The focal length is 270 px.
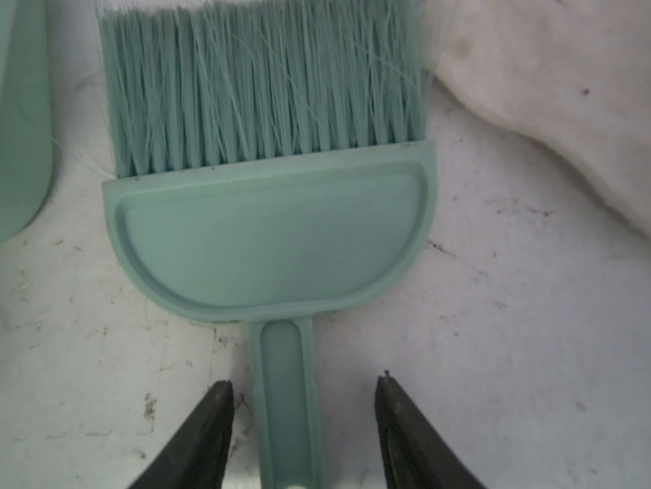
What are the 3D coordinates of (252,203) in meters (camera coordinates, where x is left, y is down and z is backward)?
(0.027, -0.014, -0.097)

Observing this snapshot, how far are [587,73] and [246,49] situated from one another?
123mm

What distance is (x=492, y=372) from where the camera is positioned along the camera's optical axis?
0.103m

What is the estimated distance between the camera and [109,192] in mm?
93

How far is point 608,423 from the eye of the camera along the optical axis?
4.08 inches

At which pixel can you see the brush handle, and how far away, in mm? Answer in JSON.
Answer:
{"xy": [287, 406], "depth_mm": 95}

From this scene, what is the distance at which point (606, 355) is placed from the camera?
10.5 centimetres

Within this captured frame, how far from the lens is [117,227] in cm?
9.3

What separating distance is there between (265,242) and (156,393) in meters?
0.067

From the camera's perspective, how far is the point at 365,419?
10.0 centimetres

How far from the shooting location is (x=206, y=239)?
3.78 inches

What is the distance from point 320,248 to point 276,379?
0.148 ft

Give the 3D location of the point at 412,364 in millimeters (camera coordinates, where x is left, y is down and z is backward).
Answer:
(-31, 40, -102)

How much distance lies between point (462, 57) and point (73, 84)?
0.157 metres

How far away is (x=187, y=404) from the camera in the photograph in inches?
3.87
